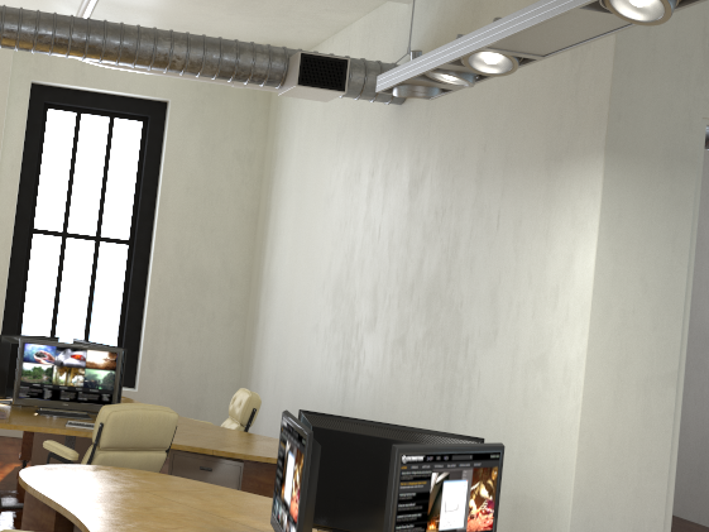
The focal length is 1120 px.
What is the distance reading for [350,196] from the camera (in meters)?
10.1

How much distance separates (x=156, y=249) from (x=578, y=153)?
22.2ft

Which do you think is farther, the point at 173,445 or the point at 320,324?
the point at 320,324

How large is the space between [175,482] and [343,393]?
3.75 meters

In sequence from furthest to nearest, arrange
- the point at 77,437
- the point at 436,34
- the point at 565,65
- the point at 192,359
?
the point at 192,359
the point at 77,437
the point at 436,34
the point at 565,65

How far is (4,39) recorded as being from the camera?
8.01 metres

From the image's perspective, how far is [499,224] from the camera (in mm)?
7412

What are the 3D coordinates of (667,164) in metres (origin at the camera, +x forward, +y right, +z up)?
(6.52, 1.64, 0.55)

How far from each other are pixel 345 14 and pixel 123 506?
20.5ft

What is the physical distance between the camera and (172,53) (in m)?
8.40

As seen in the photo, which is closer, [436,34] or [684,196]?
[684,196]

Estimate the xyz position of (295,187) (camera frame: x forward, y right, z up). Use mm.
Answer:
(11651, -616, 806)

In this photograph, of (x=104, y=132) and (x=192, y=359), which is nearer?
(x=192, y=359)

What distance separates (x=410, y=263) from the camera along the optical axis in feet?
28.4

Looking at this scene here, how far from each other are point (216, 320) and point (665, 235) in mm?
7004

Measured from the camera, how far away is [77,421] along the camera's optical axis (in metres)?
8.06

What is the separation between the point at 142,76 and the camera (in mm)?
12425

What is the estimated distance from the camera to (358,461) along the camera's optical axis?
4988mm

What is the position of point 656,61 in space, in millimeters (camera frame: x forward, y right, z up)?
(6508, 1583, 1108)

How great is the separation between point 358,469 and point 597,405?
6.12ft

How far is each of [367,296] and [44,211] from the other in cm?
1163

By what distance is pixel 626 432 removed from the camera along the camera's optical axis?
643 cm

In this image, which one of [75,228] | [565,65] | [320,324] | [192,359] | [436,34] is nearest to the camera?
[565,65]
